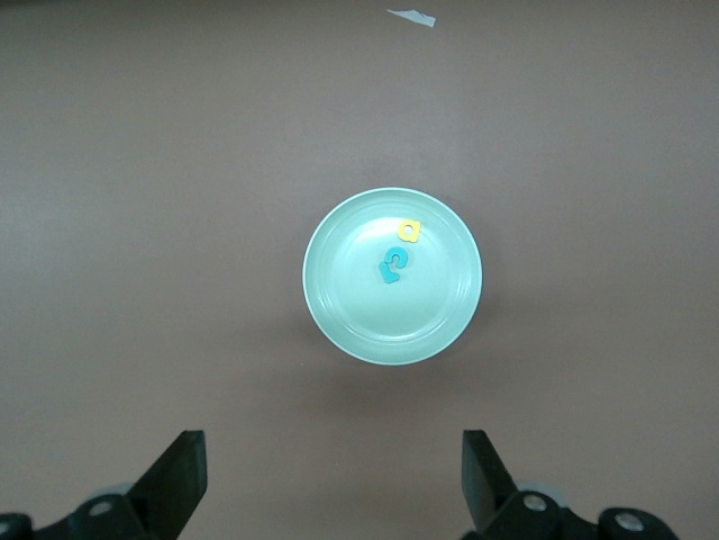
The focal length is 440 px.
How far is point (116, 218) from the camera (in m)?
0.523
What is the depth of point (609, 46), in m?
0.466
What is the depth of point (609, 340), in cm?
49.5
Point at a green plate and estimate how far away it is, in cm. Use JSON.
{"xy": [393, 284], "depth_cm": 50.1}
